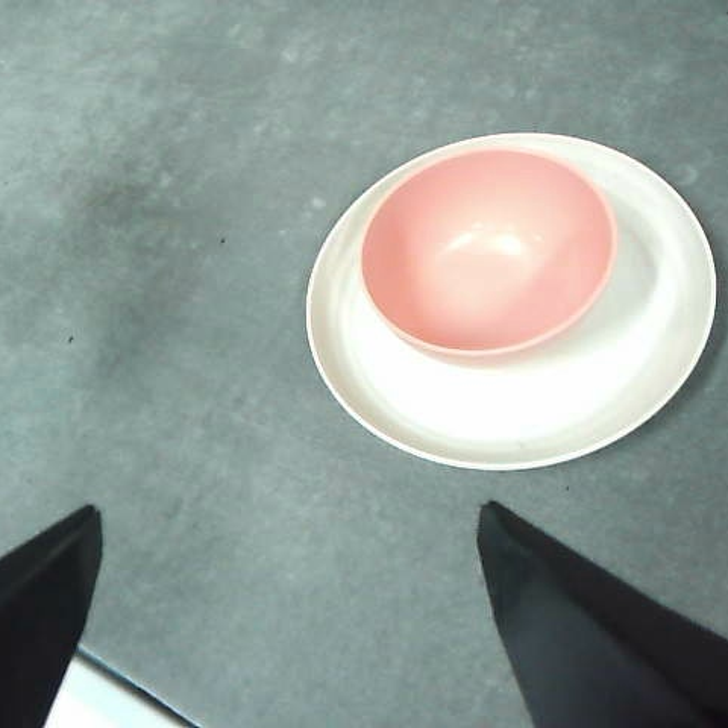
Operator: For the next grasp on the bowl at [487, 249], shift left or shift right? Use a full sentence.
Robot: Horizontally, the bowl is offset from the gripper to the right.
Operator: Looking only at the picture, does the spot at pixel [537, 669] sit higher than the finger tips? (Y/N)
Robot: N.
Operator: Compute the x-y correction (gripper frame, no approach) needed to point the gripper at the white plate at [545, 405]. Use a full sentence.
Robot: To line the gripper up with the white plate at [545, 405] in its own frame, it should move 12.7 cm right and 7.2 cm down.
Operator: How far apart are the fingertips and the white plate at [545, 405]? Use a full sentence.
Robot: The gap from the gripper tips to the white plate is around 25.2 cm.
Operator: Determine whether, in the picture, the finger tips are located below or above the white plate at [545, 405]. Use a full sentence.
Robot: In the picture, the finger tips are below the white plate at [545, 405].
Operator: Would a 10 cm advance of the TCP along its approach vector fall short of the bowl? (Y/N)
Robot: Y
